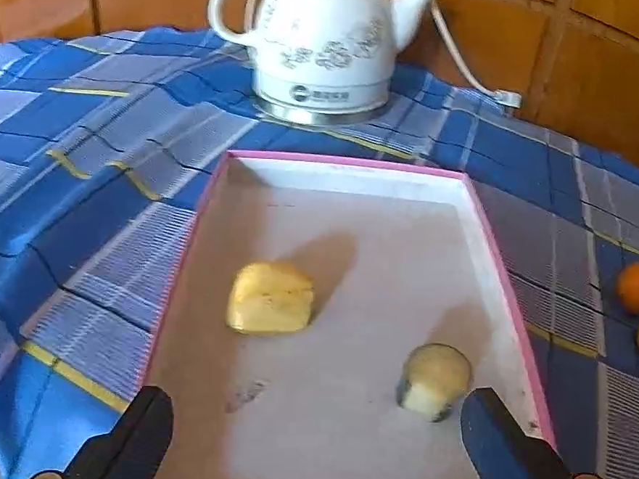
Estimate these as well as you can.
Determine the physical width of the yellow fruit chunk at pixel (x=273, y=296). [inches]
1.8in
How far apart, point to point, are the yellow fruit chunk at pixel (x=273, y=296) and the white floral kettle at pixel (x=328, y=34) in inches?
10.7in
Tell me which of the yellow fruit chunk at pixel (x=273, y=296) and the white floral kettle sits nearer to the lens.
The yellow fruit chunk
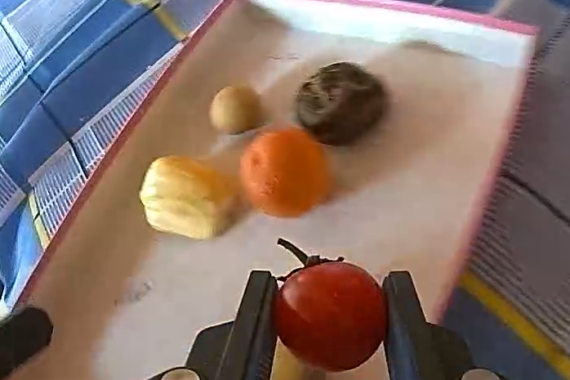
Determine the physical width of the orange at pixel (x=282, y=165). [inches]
1.5in
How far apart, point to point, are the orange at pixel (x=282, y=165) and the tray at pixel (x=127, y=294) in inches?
4.3in
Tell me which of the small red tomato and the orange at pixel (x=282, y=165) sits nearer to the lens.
The small red tomato
